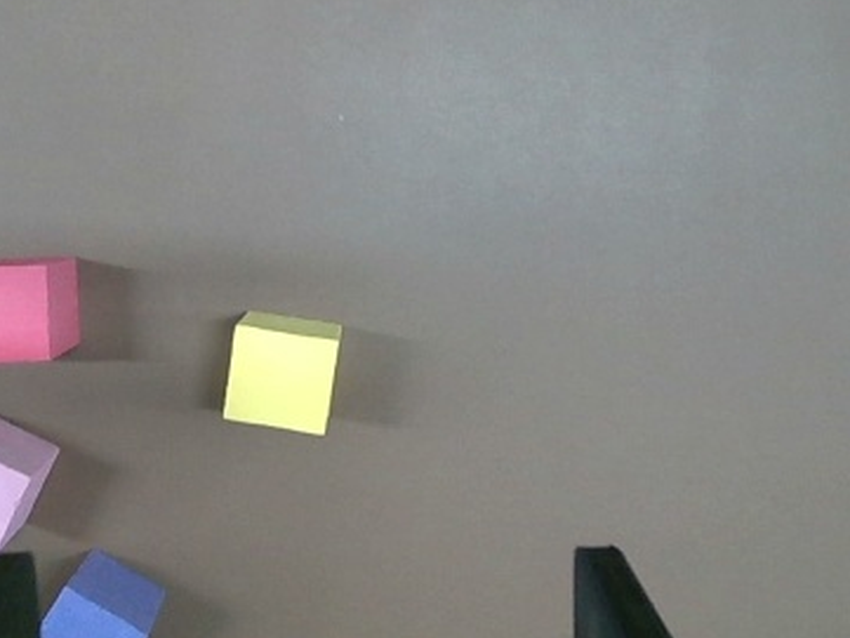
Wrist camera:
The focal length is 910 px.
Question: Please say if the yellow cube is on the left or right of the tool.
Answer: Left

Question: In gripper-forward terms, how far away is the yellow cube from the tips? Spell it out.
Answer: Fifteen inches

